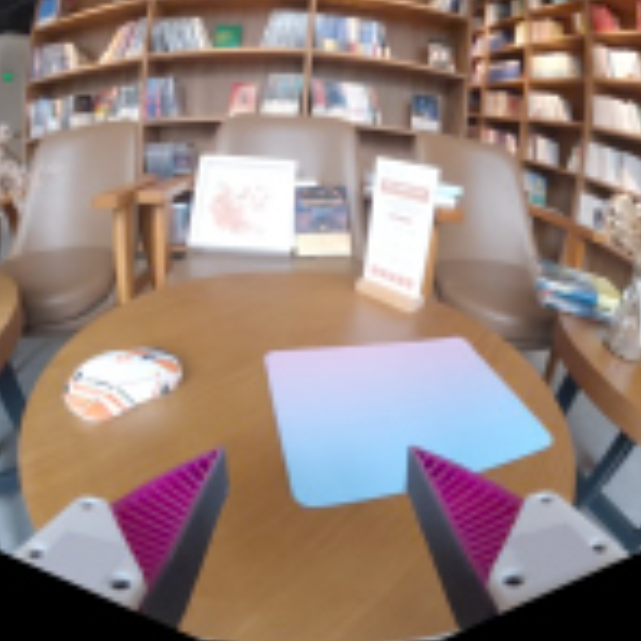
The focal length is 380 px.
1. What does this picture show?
It shows a gripper with two jaws reaching over a round wooden table in a room lined with bookshelves.
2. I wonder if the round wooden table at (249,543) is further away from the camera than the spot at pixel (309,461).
no
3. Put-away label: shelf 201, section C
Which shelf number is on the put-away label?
The label says shelf 201.
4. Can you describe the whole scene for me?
A two-jawed gripper is held over a round wooden table with a pink-to-blue mat, a rounded white pad with orange and dark markings, and a small upright sign on a wooden stand. Behind the table are brownish-grey chairs, one with a white-framed picture and a book in front of it. Tall wooden shelves full of books fill the background.
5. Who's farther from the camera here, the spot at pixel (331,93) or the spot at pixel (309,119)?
spot at pixel (331,93)
